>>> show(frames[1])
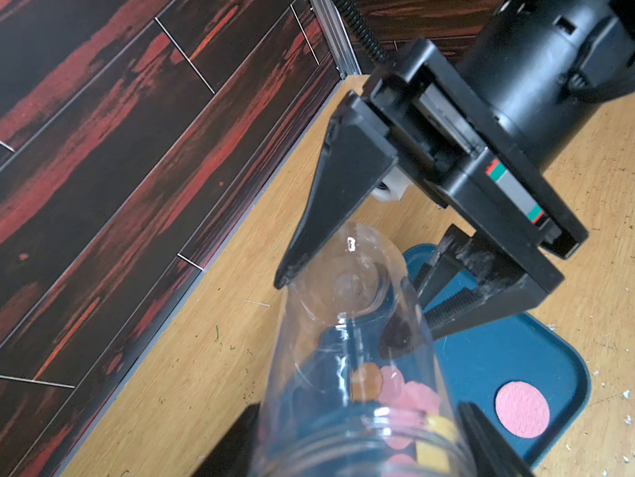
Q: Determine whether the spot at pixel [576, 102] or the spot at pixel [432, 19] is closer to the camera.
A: the spot at pixel [576, 102]
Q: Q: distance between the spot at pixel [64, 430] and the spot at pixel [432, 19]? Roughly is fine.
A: 808 millimetres
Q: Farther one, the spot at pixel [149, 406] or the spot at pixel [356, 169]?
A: the spot at pixel [149, 406]
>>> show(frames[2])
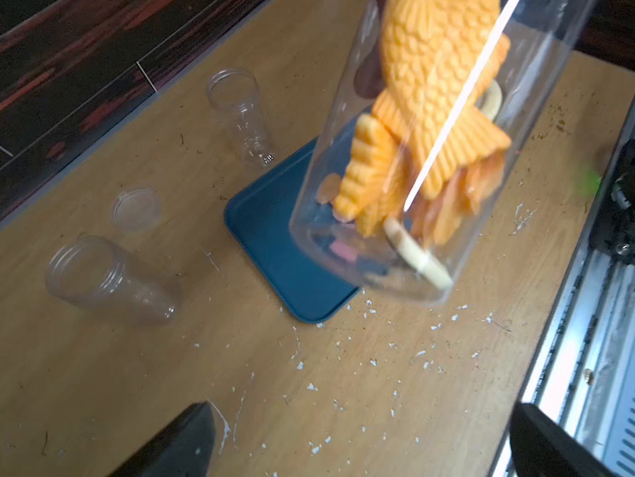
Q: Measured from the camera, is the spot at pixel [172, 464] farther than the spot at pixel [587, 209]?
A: no
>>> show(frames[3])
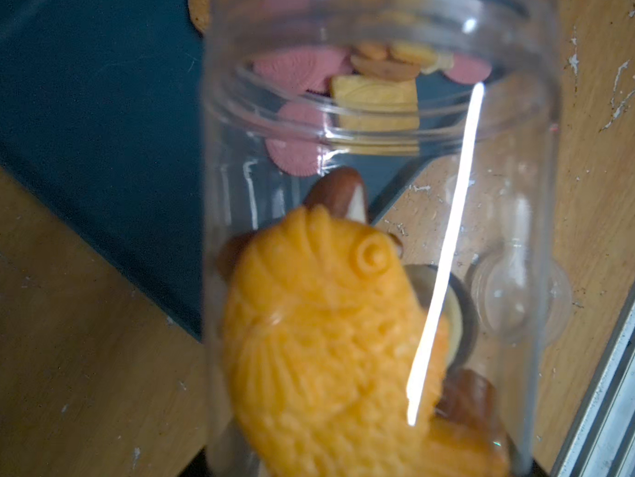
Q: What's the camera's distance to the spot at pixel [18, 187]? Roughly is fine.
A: 196 millimetres
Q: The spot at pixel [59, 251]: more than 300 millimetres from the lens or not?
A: no
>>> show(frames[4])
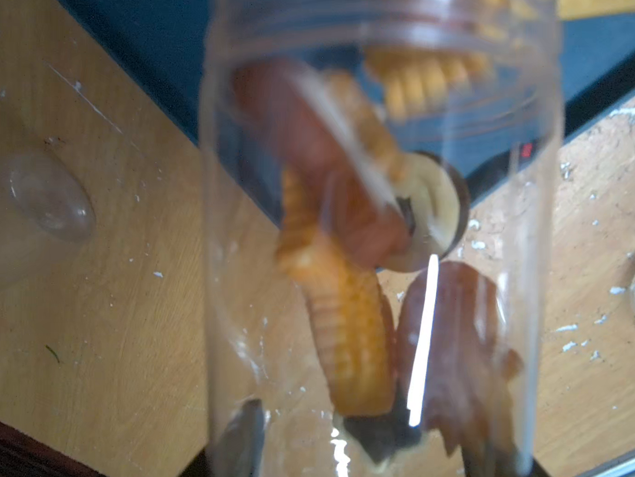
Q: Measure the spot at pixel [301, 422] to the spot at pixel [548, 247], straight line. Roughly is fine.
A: 150 millimetres
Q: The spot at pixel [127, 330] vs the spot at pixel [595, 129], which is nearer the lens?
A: the spot at pixel [595, 129]
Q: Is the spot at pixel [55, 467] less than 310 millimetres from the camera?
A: no
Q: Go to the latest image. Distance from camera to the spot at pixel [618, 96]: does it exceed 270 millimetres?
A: no
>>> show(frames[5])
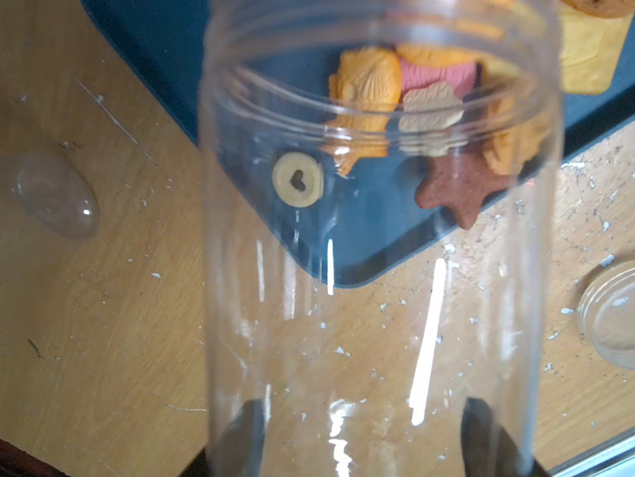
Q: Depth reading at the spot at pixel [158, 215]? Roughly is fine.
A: 223 millimetres
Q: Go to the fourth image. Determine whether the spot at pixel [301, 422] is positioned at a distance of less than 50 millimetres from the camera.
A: no
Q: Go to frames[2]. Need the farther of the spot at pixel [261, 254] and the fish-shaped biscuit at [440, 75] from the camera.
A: the spot at pixel [261, 254]
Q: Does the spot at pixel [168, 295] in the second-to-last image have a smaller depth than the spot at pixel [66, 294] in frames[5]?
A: yes
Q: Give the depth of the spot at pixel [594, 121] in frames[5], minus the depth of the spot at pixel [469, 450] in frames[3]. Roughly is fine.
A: 77 millimetres
